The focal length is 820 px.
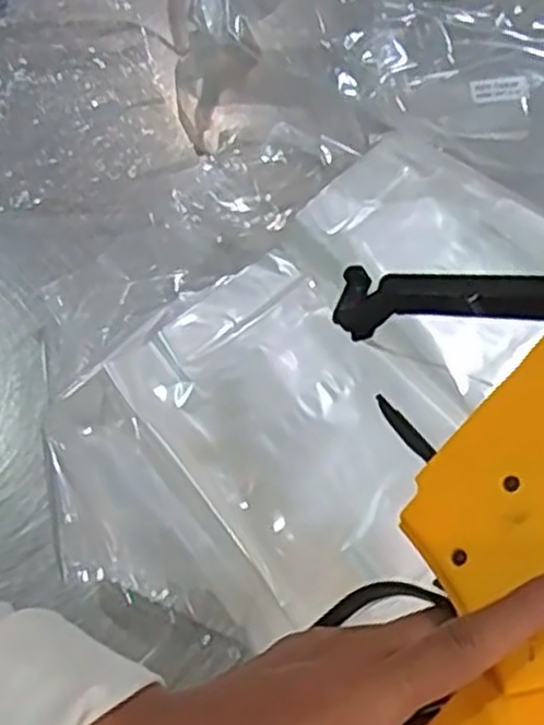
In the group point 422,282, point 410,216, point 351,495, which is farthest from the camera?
point 410,216

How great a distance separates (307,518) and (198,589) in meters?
0.08

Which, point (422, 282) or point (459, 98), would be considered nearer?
point (422, 282)

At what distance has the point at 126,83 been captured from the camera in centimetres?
64.0

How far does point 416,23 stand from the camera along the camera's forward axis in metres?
0.63

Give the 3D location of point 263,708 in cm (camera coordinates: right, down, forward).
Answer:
(-0.3, 11.7, 28.4)

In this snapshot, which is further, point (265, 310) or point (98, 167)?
point (98, 167)

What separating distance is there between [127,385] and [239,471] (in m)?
0.09

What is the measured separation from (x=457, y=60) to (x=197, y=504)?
15.70 inches

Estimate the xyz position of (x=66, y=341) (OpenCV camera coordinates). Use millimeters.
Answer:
(-135, -14, 528)

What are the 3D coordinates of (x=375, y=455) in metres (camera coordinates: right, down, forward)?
(0.063, 0.057, 0.515)

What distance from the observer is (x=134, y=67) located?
643 mm

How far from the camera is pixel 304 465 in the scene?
20.30 inches

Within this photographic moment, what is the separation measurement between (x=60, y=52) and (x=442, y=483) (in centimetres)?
50.8

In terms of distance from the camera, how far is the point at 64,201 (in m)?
0.61

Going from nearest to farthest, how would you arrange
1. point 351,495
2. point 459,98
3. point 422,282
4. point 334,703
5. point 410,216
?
point 334,703 < point 422,282 < point 351,495 < point 410,216 < point 459,98

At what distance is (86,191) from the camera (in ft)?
2.02

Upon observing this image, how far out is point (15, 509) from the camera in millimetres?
538

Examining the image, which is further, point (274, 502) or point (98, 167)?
point (98, 167)

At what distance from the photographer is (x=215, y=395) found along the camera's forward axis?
0.53 meters

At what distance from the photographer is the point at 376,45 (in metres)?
0.60

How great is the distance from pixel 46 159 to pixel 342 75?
233mm

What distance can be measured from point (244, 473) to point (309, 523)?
0.05m
